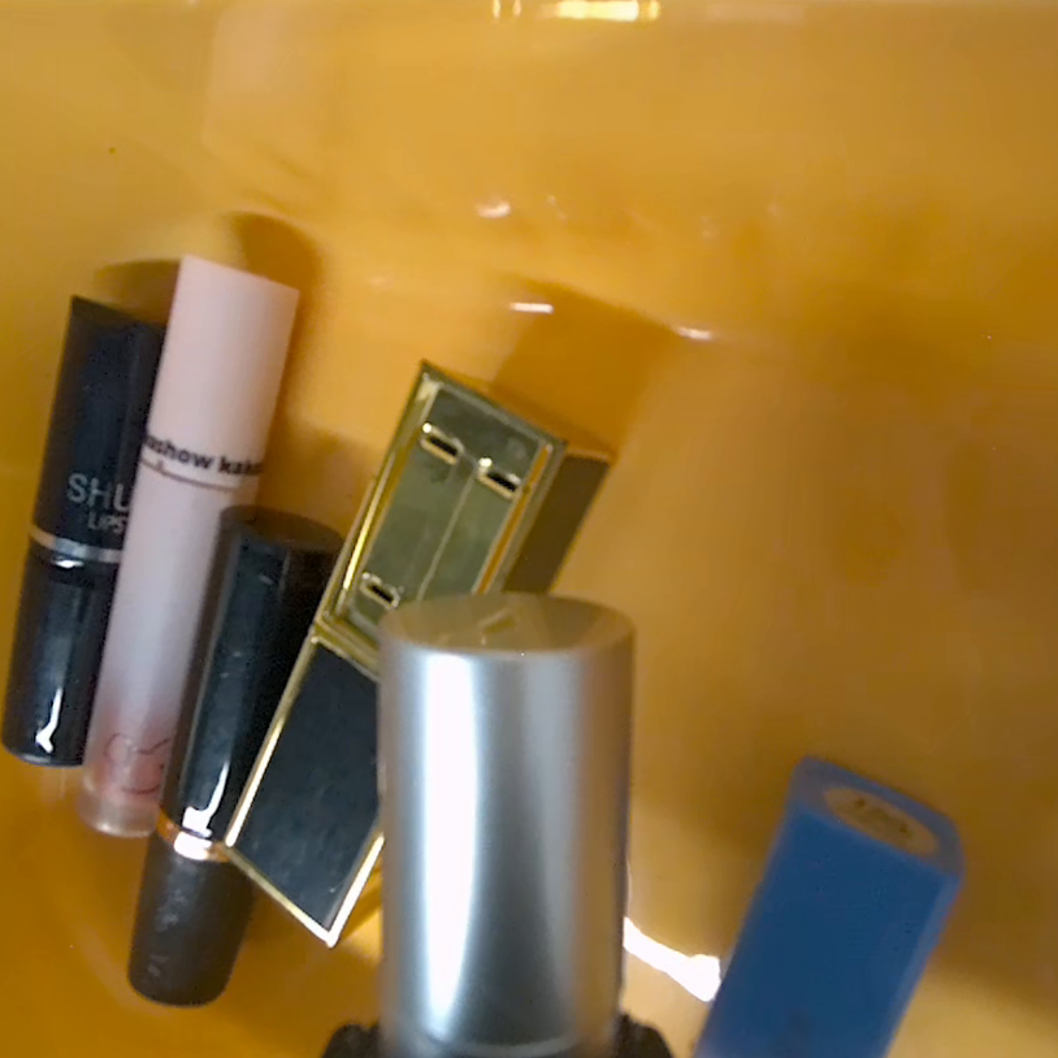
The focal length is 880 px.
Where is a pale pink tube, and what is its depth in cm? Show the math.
Position in the image: (225, 348)
Edges: (122, 834), (241, 271)
Span in the image = √((241 - 122)² + (834 - 271)²) = 575 px
Physical span ≈ 9.0 cm
Distance from the camera = focal length × physical span / span in the image = 880 × 9.0 / 575 = 13.8 cm
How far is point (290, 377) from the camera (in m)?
0.146
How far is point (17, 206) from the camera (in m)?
0.124
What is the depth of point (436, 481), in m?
0.114
